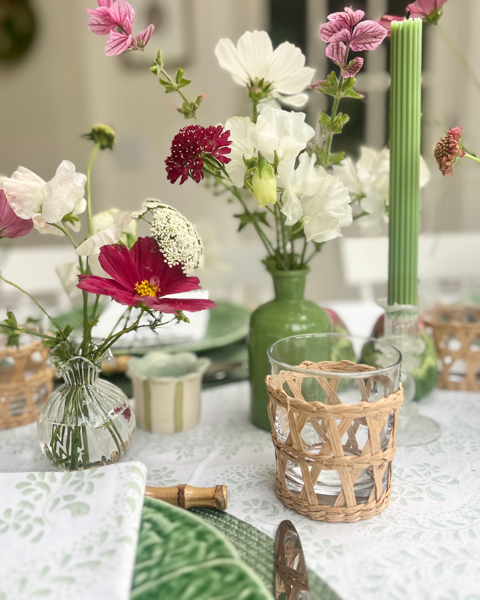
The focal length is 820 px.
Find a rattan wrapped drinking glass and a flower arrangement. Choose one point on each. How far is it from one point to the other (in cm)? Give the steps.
Rattan wrapped drinking glass: pixel (333, 425), depth ≈ 52.1 cm
Flower arrangement: pixel (281, 141), depth ≈ 55.7 cm
Offset in the image plane ≈ 19.0 cm
Depth offset = 55.7 − 52.1 = 3.6 cm
Total distance = √(offset in the image plane² + depth offset²) = √(19.0² + 3.6²) = 19.3 cm
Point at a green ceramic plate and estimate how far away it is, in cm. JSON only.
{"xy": [215, 335], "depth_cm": 84.9}
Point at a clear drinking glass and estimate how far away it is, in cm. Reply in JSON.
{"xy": [345, 395], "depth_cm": 57.8}
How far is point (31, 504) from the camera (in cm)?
50.6
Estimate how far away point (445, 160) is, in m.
0.578
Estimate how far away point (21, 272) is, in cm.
119.6
